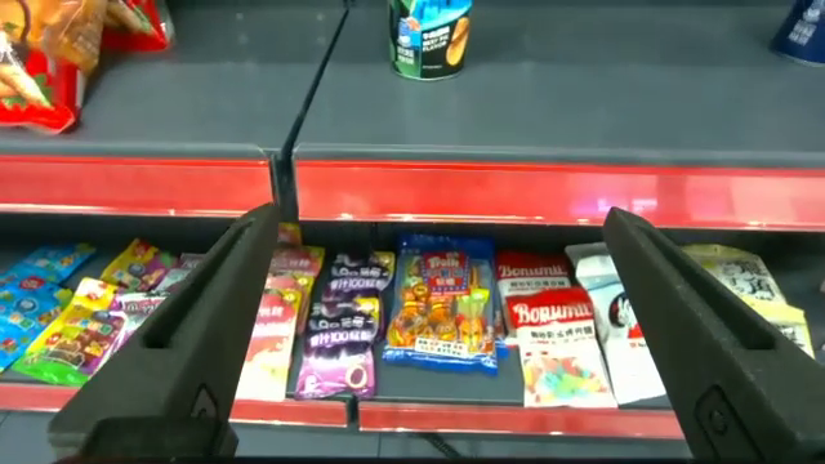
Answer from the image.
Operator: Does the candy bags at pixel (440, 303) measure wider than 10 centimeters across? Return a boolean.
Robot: true
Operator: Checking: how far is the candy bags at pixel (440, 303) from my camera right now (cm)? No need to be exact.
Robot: About 63 centimeters.
